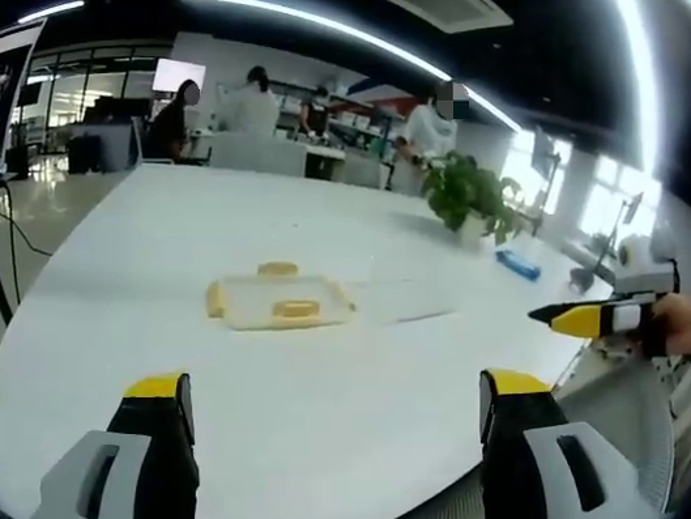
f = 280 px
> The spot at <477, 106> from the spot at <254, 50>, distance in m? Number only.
4.25
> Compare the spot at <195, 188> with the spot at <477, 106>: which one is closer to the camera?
spot at <195, 188>
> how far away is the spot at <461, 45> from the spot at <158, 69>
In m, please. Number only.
3.45
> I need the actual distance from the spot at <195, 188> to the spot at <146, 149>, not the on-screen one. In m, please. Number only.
1.60
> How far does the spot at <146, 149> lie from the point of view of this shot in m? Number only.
1.66
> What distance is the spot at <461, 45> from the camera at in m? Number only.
2.49
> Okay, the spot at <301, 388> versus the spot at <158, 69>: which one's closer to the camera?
spot at <301, 388>
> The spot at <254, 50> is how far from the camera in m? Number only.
3.47
